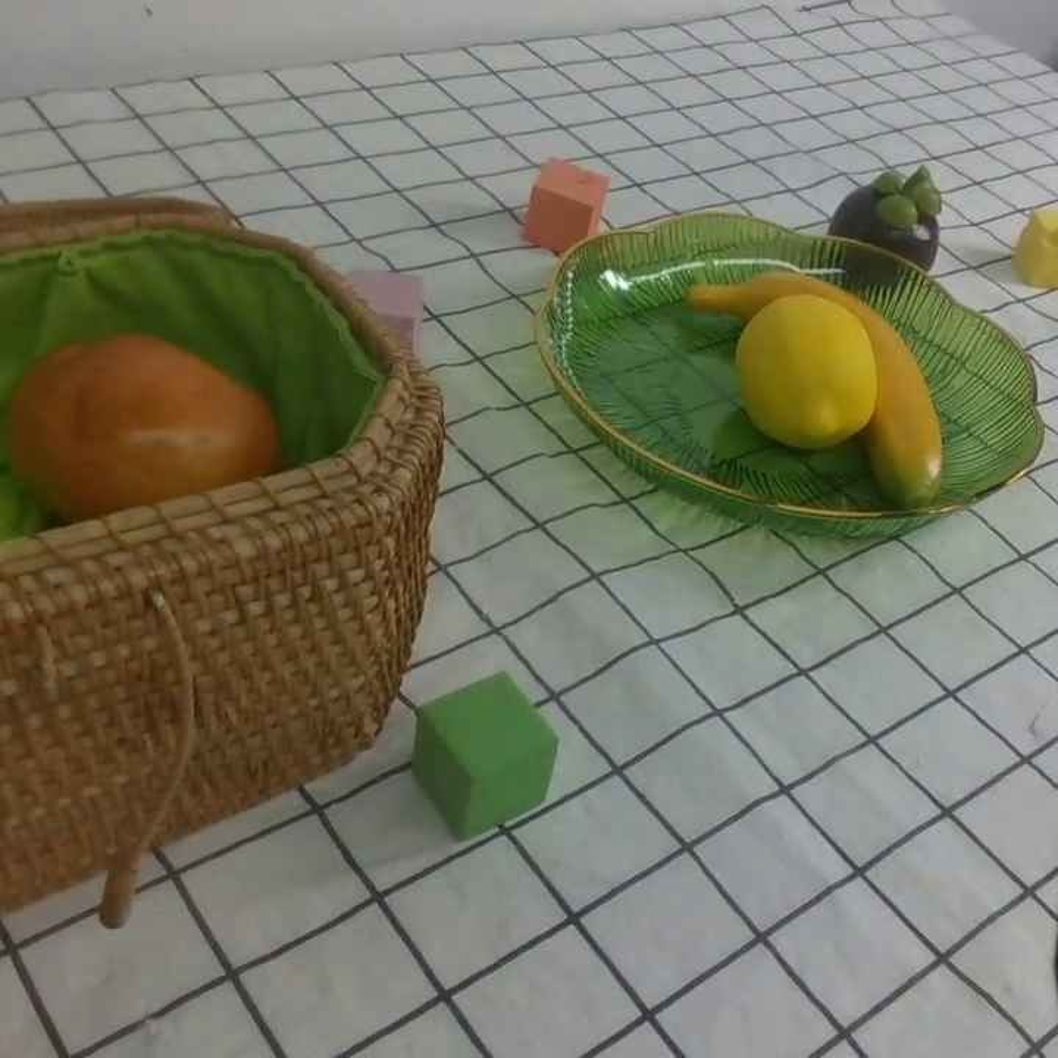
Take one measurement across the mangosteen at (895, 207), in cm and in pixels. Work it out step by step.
Actual size ~ 5.1 cm
Edges: (852, 191), (938, 223)
Size in the image = sqrt((938 - 852)**2 + (223 - 191)**2) = 92 px
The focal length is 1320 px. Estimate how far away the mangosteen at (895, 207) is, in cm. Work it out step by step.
Depth = focal length * actual size / size in the image = 1320 * 5.1 / 92 = 73.2 cm
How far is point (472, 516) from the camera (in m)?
0.583
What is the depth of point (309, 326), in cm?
45.8
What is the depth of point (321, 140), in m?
0.818
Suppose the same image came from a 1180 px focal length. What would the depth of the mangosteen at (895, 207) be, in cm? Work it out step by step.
Depth = focal length * actual size / size in the image = 1180 * 5.1 / 92 = 65.4 cm
